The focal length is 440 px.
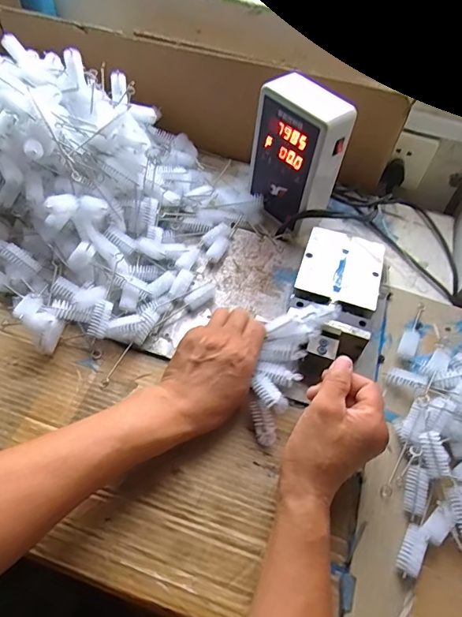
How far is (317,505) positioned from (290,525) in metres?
0.027

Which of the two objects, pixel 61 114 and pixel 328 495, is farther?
pixel 61 114

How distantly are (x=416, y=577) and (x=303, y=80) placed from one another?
535 mm

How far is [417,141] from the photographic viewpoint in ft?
2.186

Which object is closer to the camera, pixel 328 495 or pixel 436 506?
pixel 328 495

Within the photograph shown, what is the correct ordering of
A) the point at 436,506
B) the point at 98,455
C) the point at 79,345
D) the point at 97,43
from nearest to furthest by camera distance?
the point at 98,455 < the point at 436,506 < the point at 79,345 < the point at 97,43

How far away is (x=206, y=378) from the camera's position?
420 millimetres

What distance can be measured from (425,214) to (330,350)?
0.355m

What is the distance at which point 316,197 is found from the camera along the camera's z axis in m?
0.592

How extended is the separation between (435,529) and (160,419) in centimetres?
26.4

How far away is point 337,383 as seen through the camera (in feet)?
1.321

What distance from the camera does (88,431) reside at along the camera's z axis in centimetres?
36.6

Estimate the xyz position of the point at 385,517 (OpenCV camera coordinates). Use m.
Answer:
(0.144, 0.195, 0.411)

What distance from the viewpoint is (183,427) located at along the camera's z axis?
398 millimetres

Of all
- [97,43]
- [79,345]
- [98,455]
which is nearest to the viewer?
[98,455]

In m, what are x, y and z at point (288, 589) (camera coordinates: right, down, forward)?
(0.042, 0.208, 0.327)

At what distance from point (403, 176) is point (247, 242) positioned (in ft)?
0.962

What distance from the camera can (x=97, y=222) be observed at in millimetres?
533

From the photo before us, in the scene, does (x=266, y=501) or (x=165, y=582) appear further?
(x=266, y=501)

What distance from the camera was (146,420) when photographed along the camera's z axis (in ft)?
1.266

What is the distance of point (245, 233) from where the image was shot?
0.616 meters

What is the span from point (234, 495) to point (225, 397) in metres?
0.092

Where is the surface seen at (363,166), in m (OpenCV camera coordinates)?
(0.200, -0.216, 0.669)
